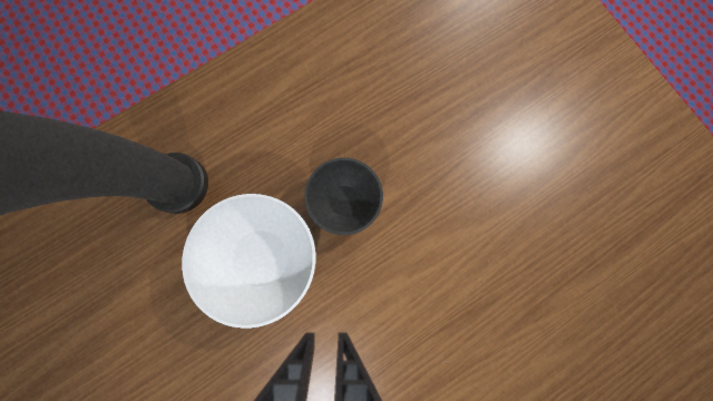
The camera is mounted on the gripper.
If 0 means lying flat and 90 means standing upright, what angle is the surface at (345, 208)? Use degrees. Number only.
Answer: 1
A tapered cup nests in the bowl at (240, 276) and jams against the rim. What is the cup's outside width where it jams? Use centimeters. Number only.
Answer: 16.6
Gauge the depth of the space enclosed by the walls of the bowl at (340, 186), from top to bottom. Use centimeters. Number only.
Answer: 4.6
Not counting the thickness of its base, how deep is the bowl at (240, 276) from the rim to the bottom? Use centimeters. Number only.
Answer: 5.7
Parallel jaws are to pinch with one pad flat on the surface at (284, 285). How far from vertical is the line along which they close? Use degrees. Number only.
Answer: 33
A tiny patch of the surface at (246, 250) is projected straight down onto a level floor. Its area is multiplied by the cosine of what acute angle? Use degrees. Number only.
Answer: 0
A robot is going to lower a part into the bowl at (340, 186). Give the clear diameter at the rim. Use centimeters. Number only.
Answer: 10.1
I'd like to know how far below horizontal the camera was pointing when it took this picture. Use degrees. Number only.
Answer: 81
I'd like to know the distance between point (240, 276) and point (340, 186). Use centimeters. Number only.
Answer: 19.8
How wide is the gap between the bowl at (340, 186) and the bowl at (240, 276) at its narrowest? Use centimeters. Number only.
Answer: 1.0
